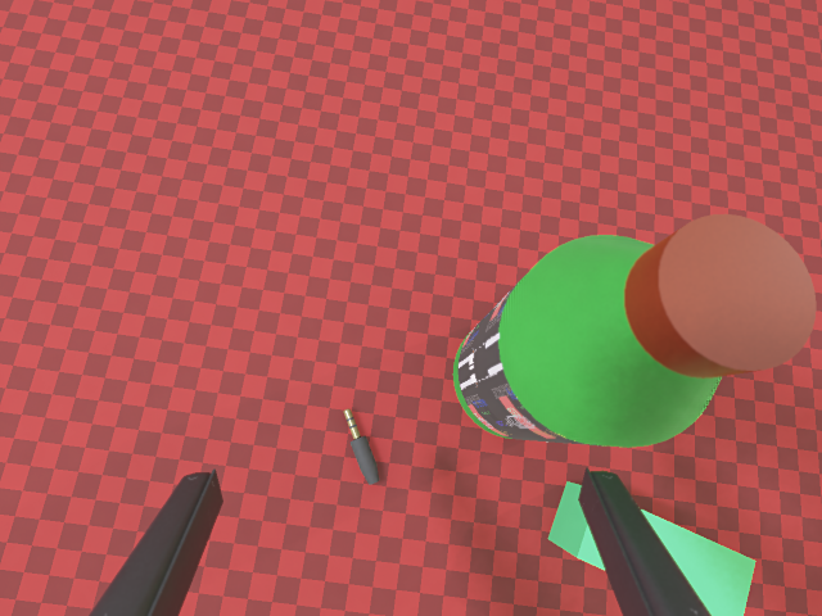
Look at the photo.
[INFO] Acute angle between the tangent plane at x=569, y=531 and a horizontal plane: 90 deg
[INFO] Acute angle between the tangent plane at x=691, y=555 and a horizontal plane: 0 deg
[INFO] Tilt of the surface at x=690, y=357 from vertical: 0 deg
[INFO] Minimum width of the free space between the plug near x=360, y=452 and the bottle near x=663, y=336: 2 inches
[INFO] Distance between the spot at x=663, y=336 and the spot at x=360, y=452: 6 inches
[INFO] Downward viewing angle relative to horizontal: 76 deg
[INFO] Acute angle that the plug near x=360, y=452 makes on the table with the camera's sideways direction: 67 deg
